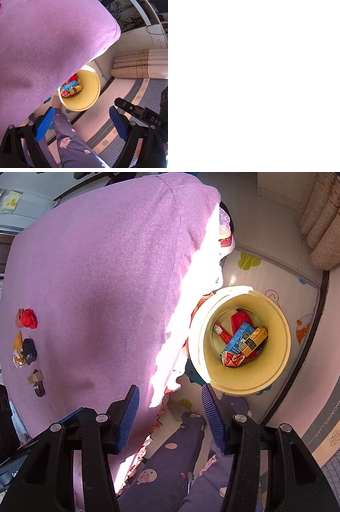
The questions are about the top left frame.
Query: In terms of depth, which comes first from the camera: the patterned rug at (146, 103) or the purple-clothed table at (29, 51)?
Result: the purple-clothed table
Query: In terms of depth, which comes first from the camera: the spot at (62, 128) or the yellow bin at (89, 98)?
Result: the spot at (62, 128)
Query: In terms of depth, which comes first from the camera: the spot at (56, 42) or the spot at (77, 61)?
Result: the spot at (56, 42)
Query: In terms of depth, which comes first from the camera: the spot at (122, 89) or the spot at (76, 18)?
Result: the spot at (76, 18)
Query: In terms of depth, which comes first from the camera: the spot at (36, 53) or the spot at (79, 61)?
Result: the spot at (36, 53)
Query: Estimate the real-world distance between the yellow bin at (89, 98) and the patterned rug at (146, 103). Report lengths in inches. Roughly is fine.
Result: around 17 inches
